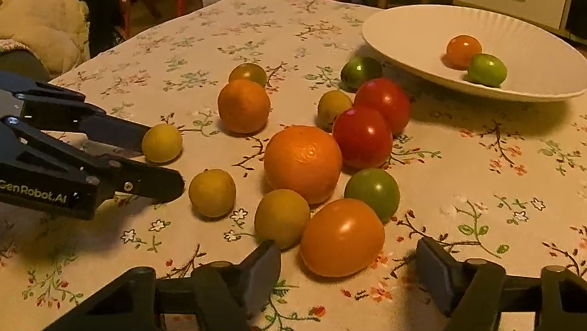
The orange tomato at x=342, y=237 and the yellow-green fruit at x=162, y=143 are 5 inches apart.
The yellow-green fruit lies at roughly 8 inches from the camera.
Along the camera's viewing axis, the orange tomato is 6 inches out.
